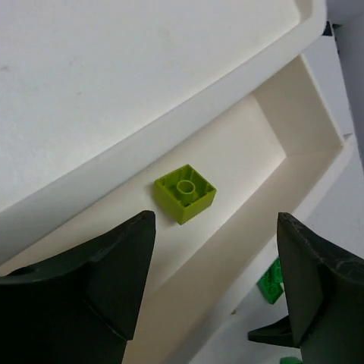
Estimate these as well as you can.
- Tool tip moves 200 mm along its heading. Still short of the drawer seen at (292, 144) afterwards? True or false?
- false
- how far is the drawer seen at (292, 144) off the gripper centerline, left or right, in mm?
- 69 mm to the right
